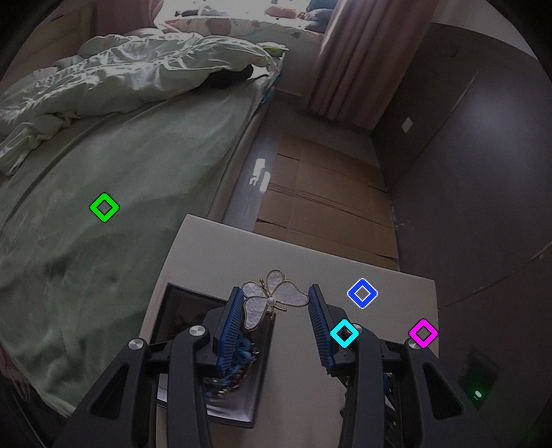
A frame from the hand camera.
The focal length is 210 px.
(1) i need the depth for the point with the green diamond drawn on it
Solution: ~24.4 centimeters
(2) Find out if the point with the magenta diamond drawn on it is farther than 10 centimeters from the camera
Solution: yep
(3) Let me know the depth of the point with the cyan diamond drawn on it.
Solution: ~7.5 centimeters
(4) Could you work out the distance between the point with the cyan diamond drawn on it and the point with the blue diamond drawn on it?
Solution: ~23.1 centimeters
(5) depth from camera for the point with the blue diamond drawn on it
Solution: ~28.0 centimeters
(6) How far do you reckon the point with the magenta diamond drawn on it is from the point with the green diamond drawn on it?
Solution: ~54.9 centimeters
